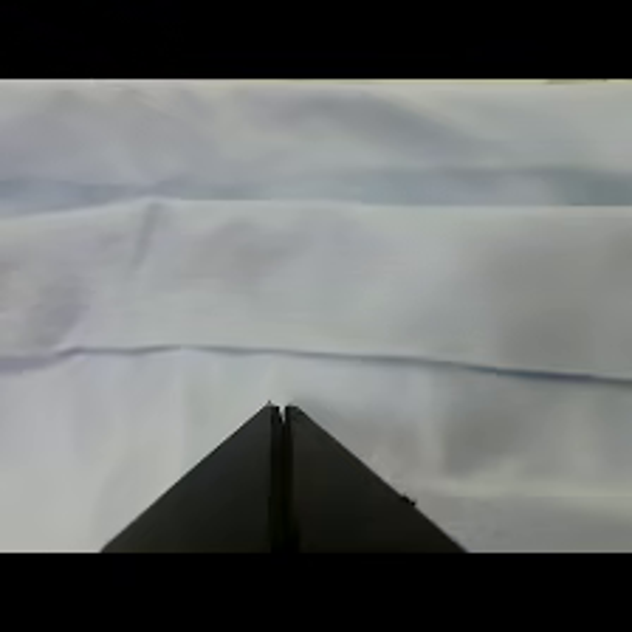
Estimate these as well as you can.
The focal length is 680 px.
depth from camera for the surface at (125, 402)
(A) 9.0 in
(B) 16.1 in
A
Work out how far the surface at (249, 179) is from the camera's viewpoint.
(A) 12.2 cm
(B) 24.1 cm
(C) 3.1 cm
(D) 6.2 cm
B
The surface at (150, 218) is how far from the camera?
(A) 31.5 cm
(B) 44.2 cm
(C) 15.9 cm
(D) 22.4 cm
D
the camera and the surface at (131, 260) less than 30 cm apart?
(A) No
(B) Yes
B
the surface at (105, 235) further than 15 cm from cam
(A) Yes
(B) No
A
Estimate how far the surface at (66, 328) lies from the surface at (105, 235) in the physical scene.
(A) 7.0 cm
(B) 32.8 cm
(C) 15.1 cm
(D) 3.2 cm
D
